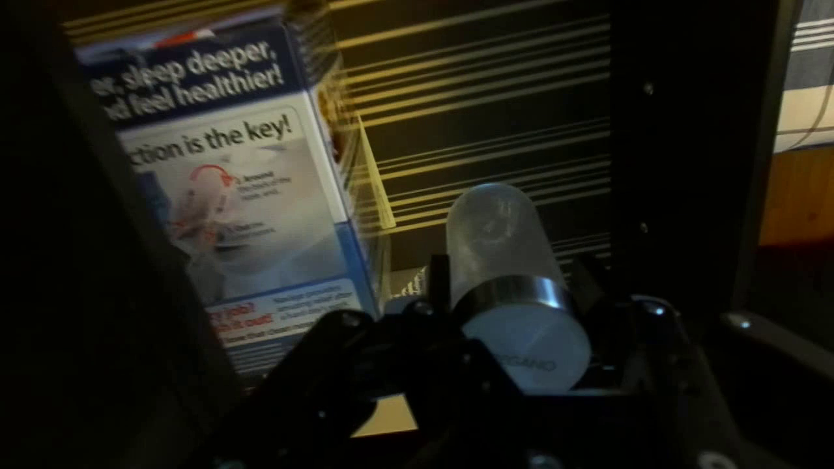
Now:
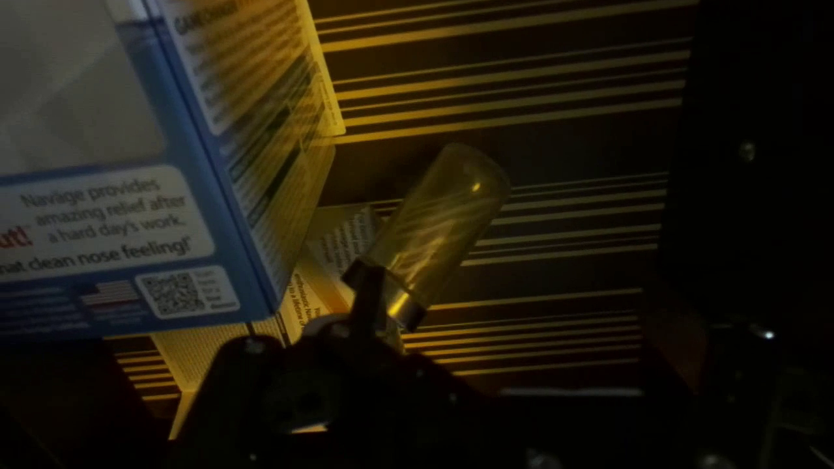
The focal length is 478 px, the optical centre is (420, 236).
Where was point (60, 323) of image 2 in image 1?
[274, 362]
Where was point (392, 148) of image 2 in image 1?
[426, 233]
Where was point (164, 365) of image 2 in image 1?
hidden
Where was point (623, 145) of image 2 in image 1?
[576, 219]
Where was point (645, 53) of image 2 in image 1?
[581, 165]
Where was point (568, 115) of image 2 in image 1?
[538, 204]
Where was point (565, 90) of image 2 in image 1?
[534, 190]
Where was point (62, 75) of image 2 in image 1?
[306, 245]
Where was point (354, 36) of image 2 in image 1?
[400, 170]
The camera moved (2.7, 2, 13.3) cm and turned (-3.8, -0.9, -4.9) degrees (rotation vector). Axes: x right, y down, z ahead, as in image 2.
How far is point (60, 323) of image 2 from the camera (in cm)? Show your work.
In image 1: (274, 362)
Lens distortion: small
With the camera's turn undone = (274, 362) rotated by (3.8, 0.9, 4.9) degrees = (275, 316)
Disparity in x = 275 - 60 = 215 px
Pixels from centre = 275 - 420 = -145 px
Depth = (focal length * move right - pixels from centre * move ahead) / disparity = (478 * 2.7 - (-145) * 13.3) / 215 = (1290.6 - (-1928.5)) / 215 = 3219.1 / 215 = 15.0 cm
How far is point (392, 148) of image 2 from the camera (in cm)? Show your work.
In image 1: (426, 233)
Lens distortion: small
With the camera's turn undone = (426, 233) rotated by (3.8, 0.9, 4.9) degrees = (435, 202)
Disparity in y = 202 - 148 = 54 px
Pixels from centre = 202 - 236 = -34 px
Depth = (focal length * move down - pixels from centre * move ahead) / disparity = (478 * 2 - (-34) * 13.3) / 54 = (956 - (-452.2)) / 54 = 1408.2 / 54 = 26.1 cm
